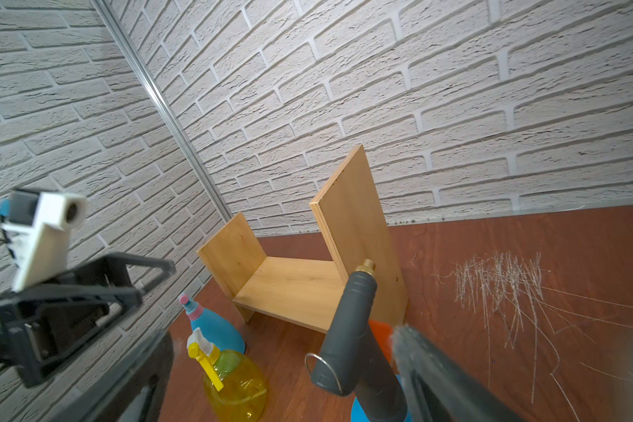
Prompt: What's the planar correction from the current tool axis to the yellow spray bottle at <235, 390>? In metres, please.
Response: left by 0.084 m, down by 0.336 m

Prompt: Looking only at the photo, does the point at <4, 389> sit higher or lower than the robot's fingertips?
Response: lower

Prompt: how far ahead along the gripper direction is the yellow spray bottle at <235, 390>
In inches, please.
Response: approx. 6.3 in

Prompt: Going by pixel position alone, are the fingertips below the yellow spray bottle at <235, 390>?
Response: no

